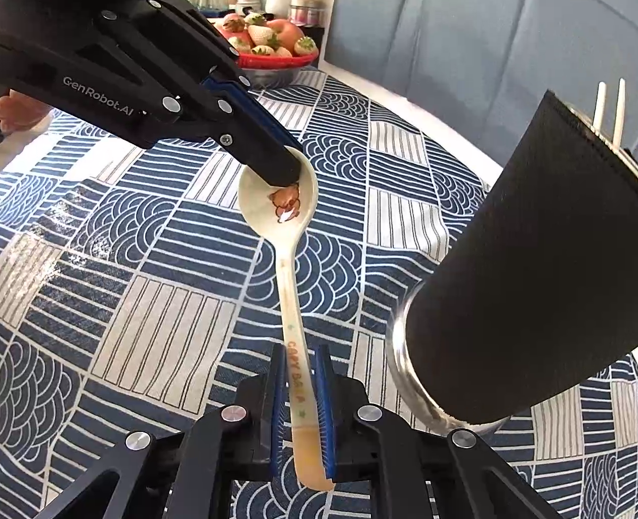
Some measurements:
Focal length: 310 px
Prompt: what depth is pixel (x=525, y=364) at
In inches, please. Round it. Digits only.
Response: 4

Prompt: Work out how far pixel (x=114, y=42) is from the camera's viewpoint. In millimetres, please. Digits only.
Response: 68

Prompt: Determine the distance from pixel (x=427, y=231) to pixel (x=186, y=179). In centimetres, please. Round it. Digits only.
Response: 21

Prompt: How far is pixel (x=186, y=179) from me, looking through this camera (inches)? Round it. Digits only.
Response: 10

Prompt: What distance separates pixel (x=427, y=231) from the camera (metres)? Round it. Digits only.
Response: 0.26

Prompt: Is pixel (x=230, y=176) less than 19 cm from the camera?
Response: no

